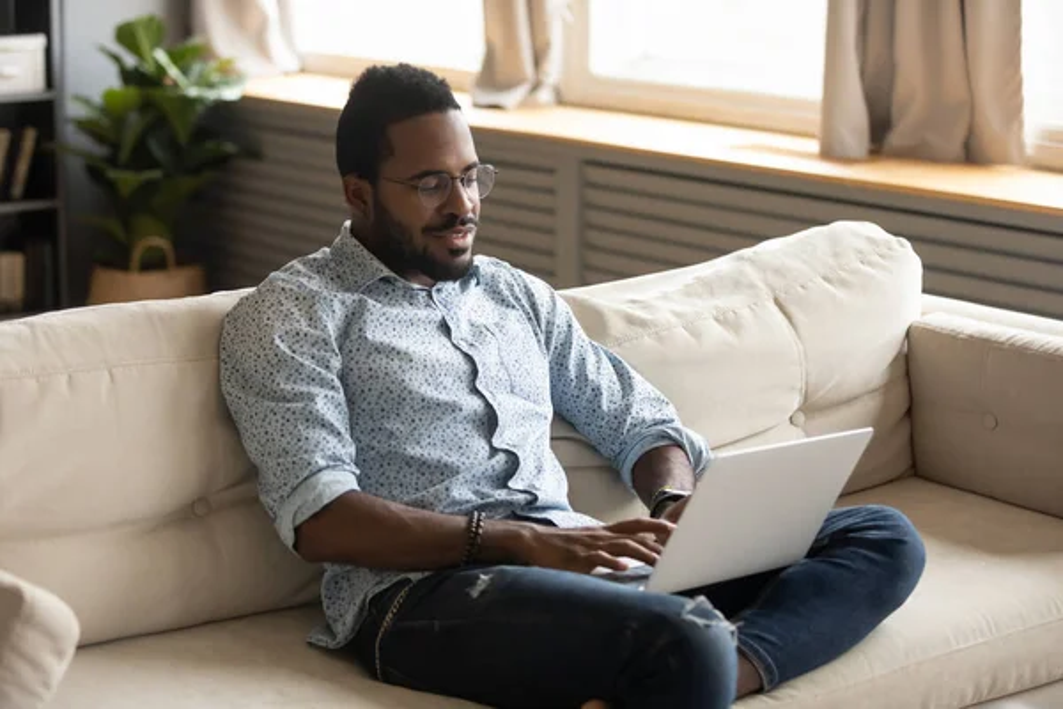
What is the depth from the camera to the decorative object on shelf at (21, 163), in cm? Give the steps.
Edge pixels: (31, 126), (14, 200)
Actual size across the line of sight ≈ 22.1 cm
Size in the image = √((31 − 14)² + (200 − 126)²) = 76 px
Focal length ≈ 1780 px
Depth = focal length × actual size ÷ size in the image = 1780 × 22.1 ÷ 76 = 517.6 cm
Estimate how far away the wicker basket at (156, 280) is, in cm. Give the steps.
Edge pixels: (89, 283), (204, 274)
Actual size across the line of sight ≈ 34.1 cm
Size in the image = √((204 − 89)² + (283 − 274)²) = 115 px
Depth = focal length × actual size ÷ size in the image = 1780 × 34.1 ÷ 115 = 527.8 cm
